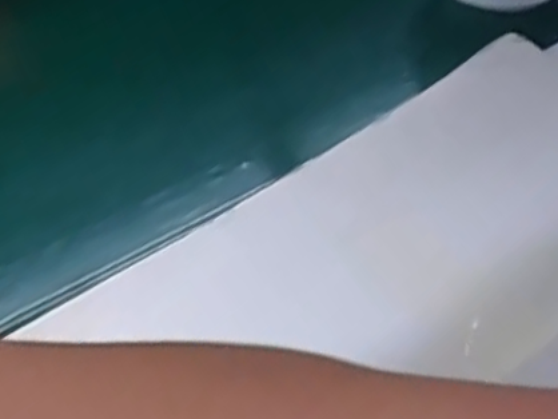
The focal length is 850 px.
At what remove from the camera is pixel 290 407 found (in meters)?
0.25

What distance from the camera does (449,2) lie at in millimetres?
629

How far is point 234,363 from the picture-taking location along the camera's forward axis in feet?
0.87

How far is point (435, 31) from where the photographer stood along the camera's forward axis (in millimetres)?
637

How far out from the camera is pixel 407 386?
24.3cm

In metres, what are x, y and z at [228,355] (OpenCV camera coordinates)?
(-0.015, 0.045, 0.271)

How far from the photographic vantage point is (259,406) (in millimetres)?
249

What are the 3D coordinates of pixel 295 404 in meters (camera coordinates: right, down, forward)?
(0.005, 0.055, 0.246)

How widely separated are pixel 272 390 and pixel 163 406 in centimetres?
3.2

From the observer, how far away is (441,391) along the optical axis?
0.786 ft

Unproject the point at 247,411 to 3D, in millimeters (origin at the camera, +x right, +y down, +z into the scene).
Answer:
(-9, 57, 249)

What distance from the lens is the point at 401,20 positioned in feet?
2.07

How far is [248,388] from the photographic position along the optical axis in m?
0.25
